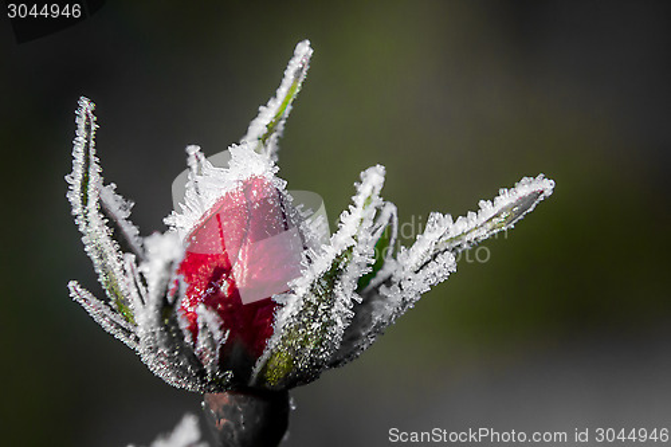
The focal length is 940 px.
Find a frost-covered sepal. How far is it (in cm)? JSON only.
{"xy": [95, 215], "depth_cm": 9.3}
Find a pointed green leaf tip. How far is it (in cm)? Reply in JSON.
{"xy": [279, 104], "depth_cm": 10.2}
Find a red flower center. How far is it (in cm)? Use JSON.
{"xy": [242, 265], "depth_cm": 9.4}
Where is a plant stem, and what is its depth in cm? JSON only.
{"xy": [247, 418], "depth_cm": 9.4}
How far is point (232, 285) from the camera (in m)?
0.093
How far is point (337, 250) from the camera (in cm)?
8.7
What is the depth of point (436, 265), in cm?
9.4
